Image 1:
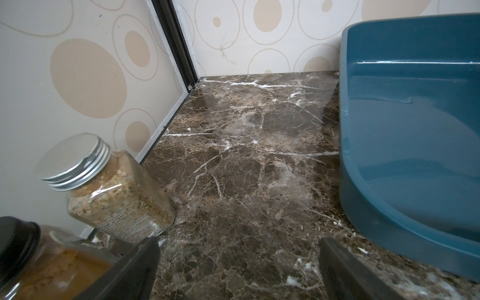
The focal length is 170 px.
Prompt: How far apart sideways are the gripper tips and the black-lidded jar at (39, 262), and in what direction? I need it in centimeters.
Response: Roughly 12.3 centimetres to the left.

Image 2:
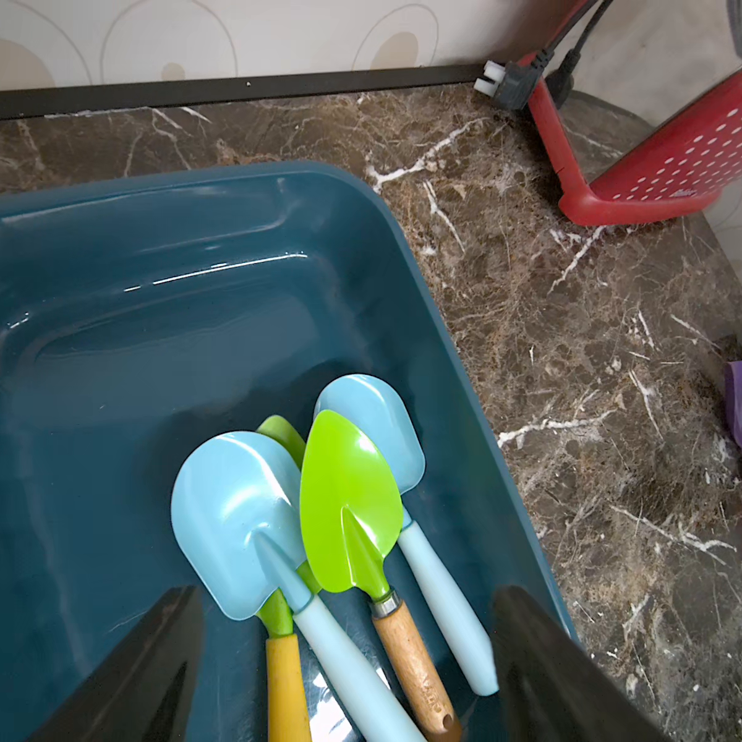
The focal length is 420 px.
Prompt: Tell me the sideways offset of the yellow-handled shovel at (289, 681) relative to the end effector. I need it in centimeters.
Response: Roughly 2.9 centimetres to the left for the yellow-handled shovel at (289, 681).

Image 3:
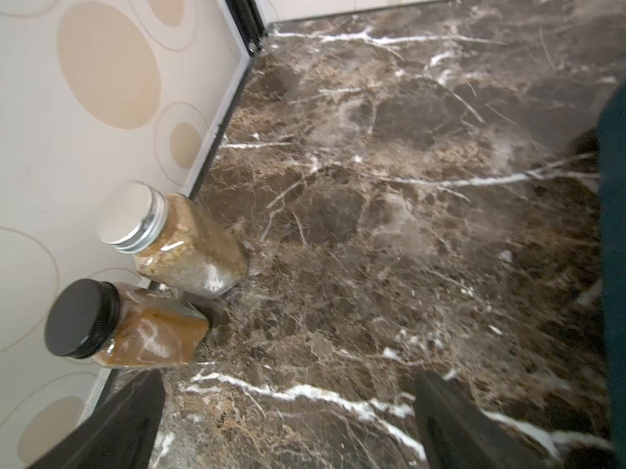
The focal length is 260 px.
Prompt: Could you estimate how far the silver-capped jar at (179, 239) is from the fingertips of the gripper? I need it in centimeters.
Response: approx 11.6 centimetres

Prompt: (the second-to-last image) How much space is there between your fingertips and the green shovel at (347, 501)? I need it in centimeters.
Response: Around 14.9 centimetres, I'd say.

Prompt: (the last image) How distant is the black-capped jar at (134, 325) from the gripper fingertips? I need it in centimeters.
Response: approx 12.5 centimetres

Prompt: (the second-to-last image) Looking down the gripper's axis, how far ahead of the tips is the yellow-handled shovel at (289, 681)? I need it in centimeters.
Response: Roughly 6.2 centimetres ahead of the tips.

